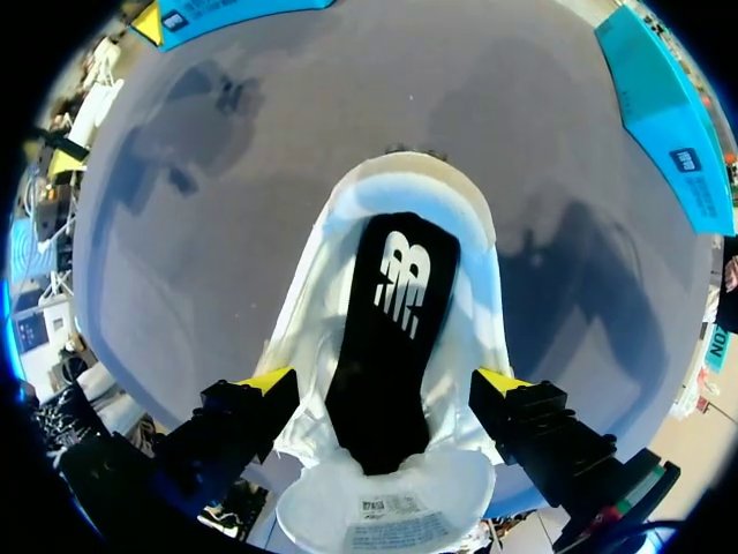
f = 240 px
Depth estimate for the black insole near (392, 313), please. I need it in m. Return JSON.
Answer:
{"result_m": 0.139}
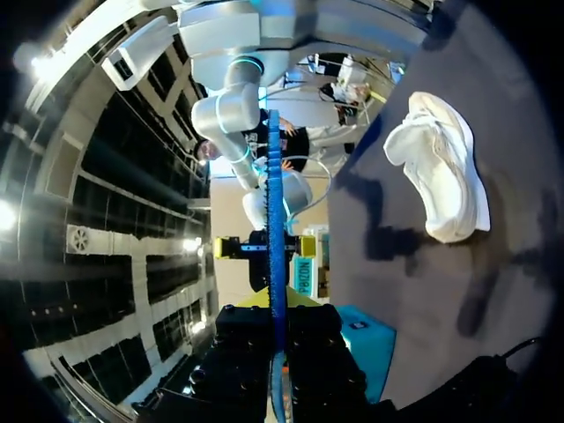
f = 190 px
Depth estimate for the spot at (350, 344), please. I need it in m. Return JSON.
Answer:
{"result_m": 0.351}
